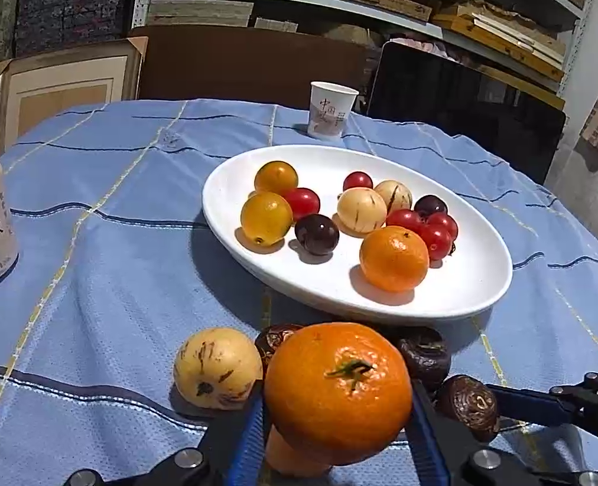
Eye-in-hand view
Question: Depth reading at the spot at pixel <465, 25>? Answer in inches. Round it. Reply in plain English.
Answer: Judging by eye, the spot at pixel <465, 25> is 46 inches from the camera.

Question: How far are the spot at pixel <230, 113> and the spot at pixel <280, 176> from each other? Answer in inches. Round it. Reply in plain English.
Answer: The Euclidean distance from the spot at pixel <230, 113> to the spot at pixel <280, 176> measures 13 inches.

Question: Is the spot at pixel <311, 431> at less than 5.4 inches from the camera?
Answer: yep

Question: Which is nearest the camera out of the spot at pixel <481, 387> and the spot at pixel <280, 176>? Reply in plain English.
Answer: Comparing how far the spot at pixel <481, 387> and the spot at pixel <280, 176> are from the camera, the nearer is the spot at pixel <481, 387>.

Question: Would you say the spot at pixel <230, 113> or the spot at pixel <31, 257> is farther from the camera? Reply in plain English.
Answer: Between the spot at pixel <230, 113> and the spot at pixel <31, 257>, the object deeper in the scene is the spot at pixel <230, 113>.

